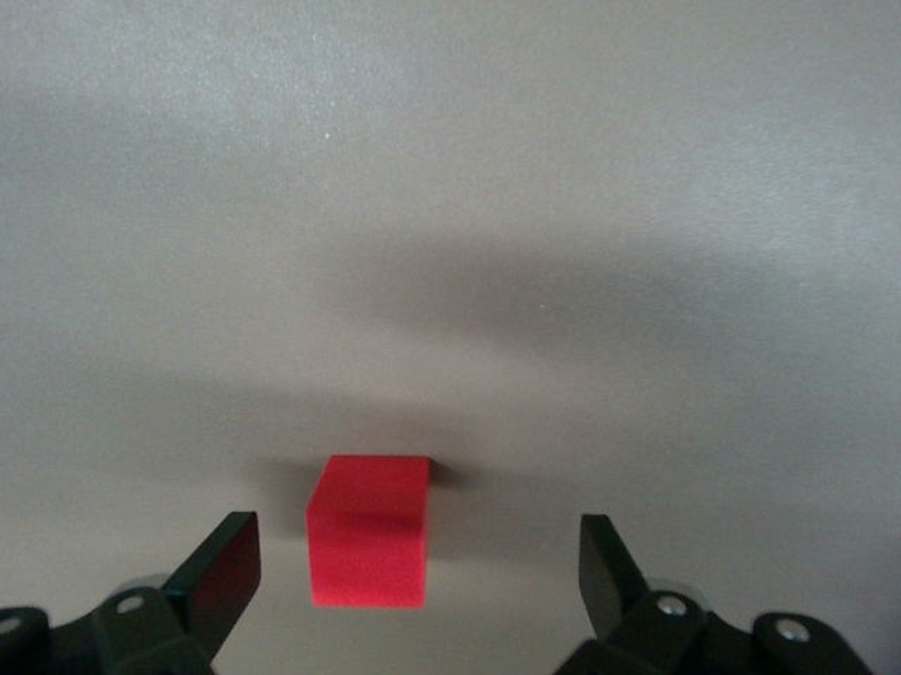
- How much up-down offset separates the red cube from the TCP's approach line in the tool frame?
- Go 0.9 centimetres up.
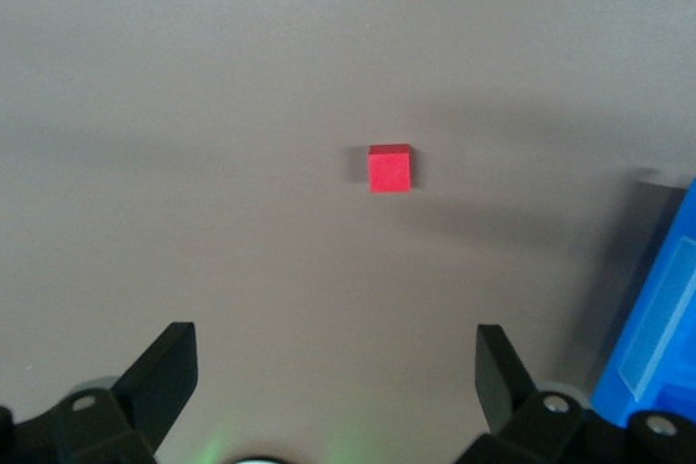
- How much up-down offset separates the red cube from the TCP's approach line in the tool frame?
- Go 5.3 centimetres up.
